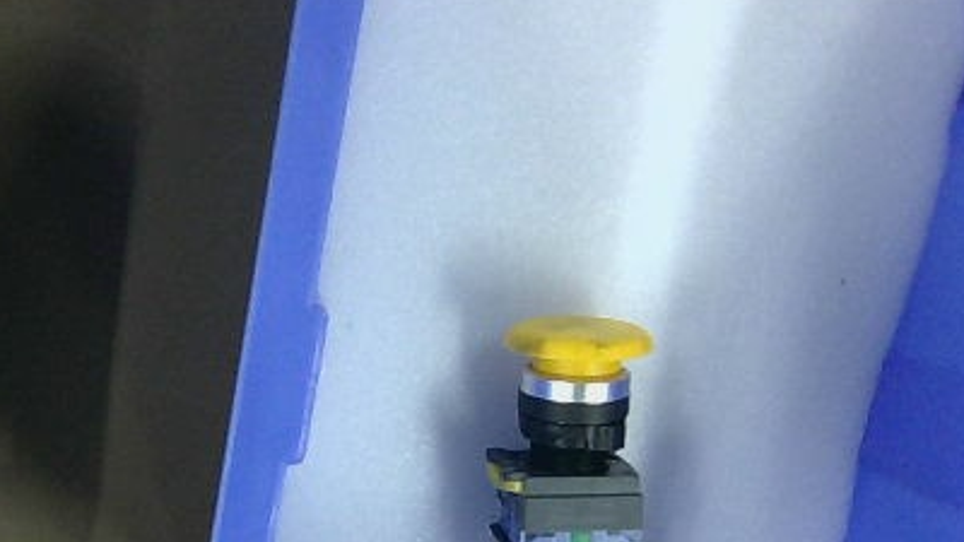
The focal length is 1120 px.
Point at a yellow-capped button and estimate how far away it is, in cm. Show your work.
Position in the image: (574, 348)
Edges: (509, 348), (651, 348)
Apparent size = 651 - 509 = 142 px
Physical size ~ 3.7 cm
Depth = focal length * physical size / apparent size = 1120 * 3.7 / 142 = 29.2 cm
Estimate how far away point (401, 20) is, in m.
0.302
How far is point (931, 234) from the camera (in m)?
0.318
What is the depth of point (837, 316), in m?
0.325
